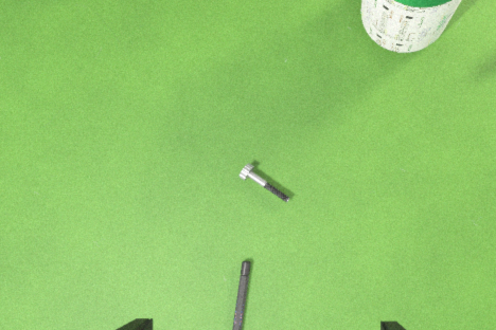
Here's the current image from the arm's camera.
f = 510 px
Input: Camera view: the bolt at 261,181 left or right of the gripper?
Output: Left.
Input: wrist view, how much up or down to line the jaws with the bolt at 261,181?
Output: Up by 1.8 centimeters.
Input: The spot at 133,248 closer than 50 centimeters to the fingertips? (Y/N)
Output: Y.
